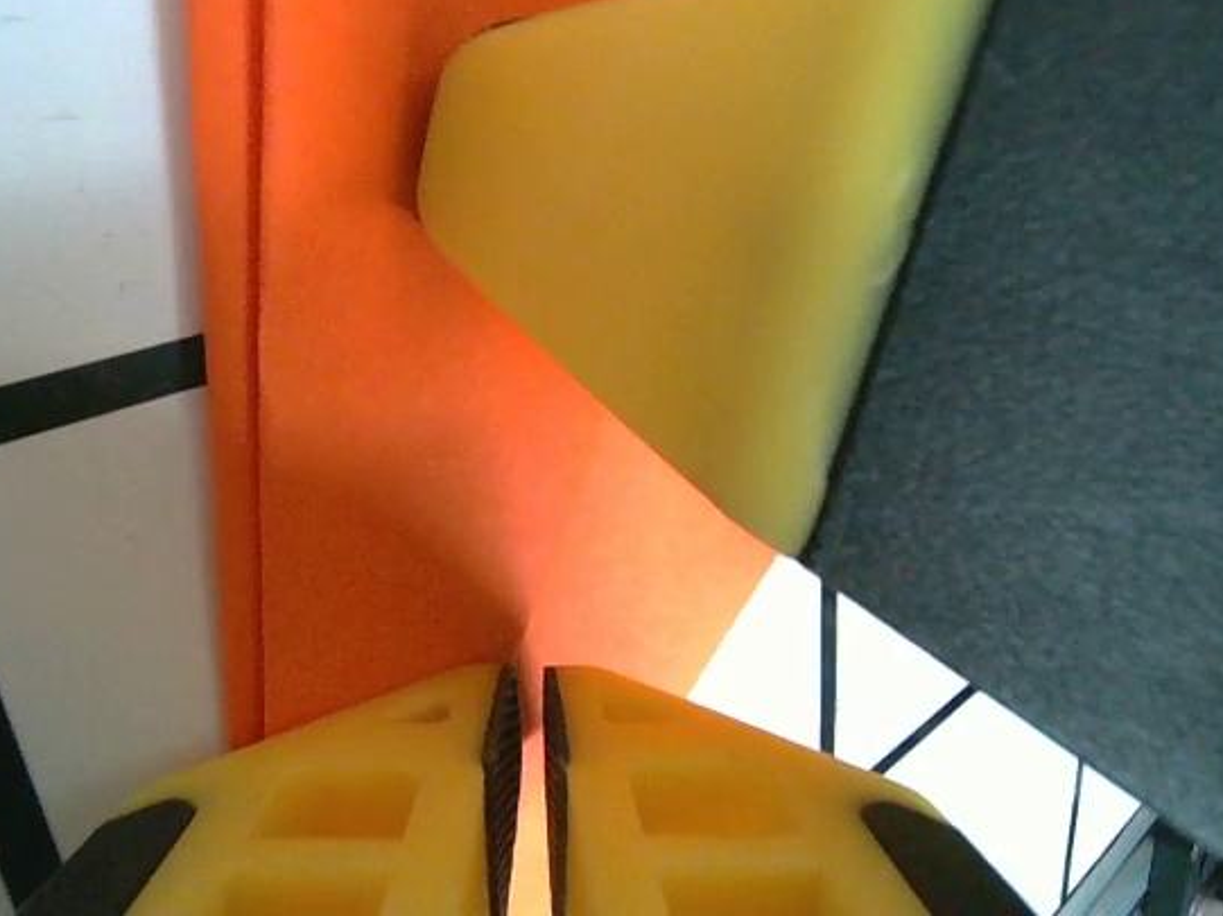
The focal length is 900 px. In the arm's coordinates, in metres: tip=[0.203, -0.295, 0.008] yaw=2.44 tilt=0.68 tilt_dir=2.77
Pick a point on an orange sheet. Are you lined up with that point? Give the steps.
Orange sheet: pixel (435, 507)
Where the gripper would land if lowered straight down: (523, 701)
Gap right in the picture ≈ -0.010 m
Gap up in the picture ≈ 0.024 m
Picture right, in the arm's axes = (cos(yaw), sin(yaw)) = (cos(2.44), sin(2.44)) = (-0.764, 0.645)
Picture up, in the arm's axes = (-sin(yaw), cos(yaw)) = (-0.645, -0.764)
Move = gap right · picture right + gap up · picture up = -0.010 · (-0.764, 0.645) + 0.024 · (-0.645, -0.764) = (-0.008, -0.025) m
Goal = tip + move = (0.203, -0.295) + (-0.008, -0.025) = (0.195, -0.320) m
Length of the move = √((-0.008)² + (-0.025)²) = 0.026 m
Lined up (within 0.02 m)? 0.026 ≥ 0.02, so no
